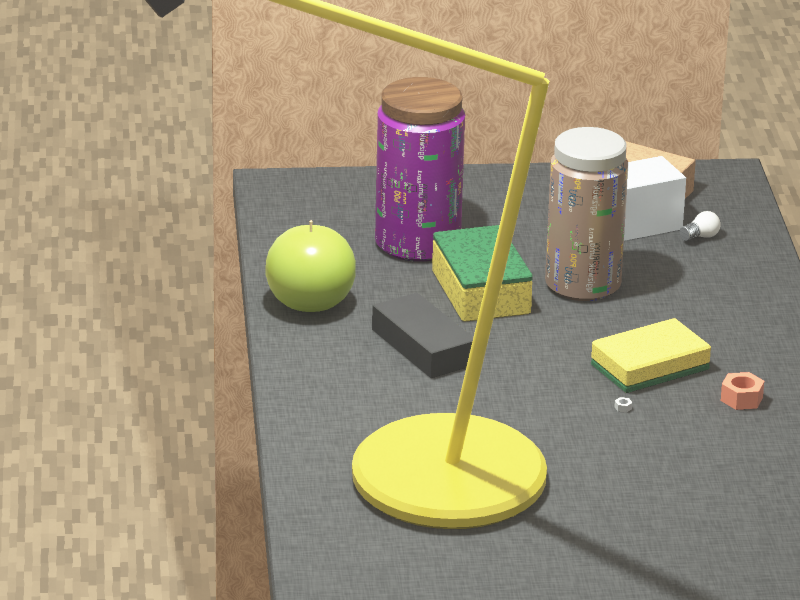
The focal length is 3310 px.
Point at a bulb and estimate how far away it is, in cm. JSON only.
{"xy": [701, 226], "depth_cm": 304.1}
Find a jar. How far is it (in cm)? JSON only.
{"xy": [586, 214], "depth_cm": 289.9}
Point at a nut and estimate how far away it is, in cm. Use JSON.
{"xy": [742, 390], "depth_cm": 278.5}
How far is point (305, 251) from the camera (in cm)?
287.9
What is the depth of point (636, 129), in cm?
345.4
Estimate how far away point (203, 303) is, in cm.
458.0
